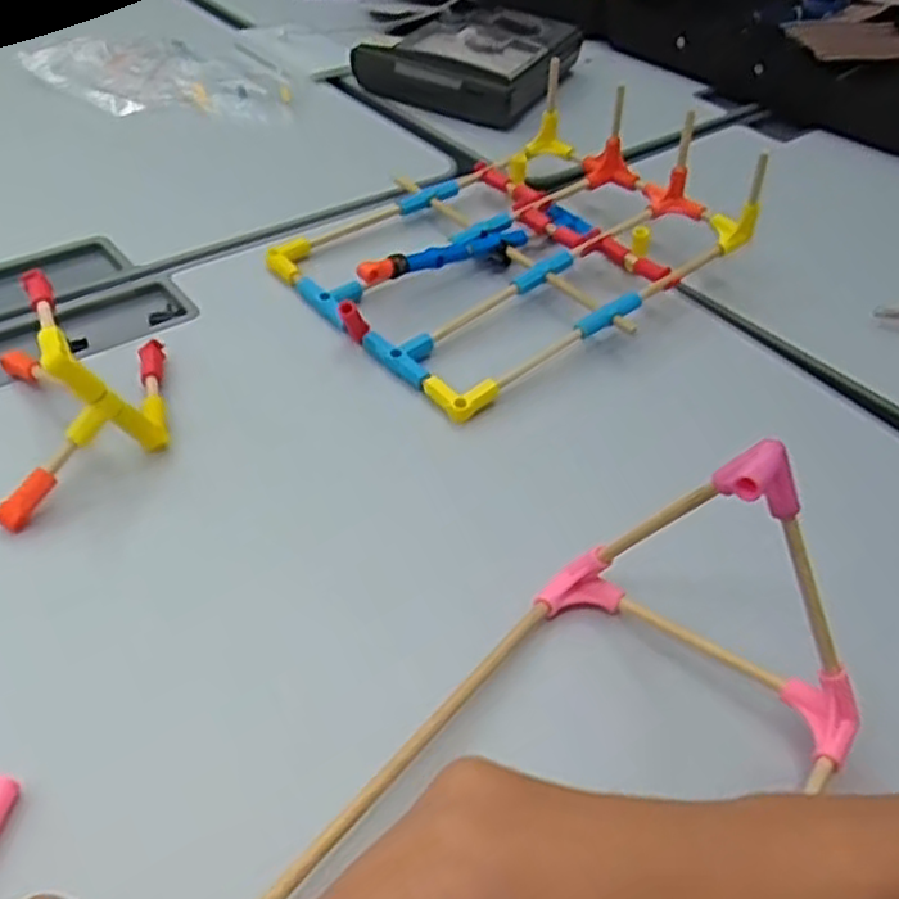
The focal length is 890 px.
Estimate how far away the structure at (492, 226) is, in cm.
47.8
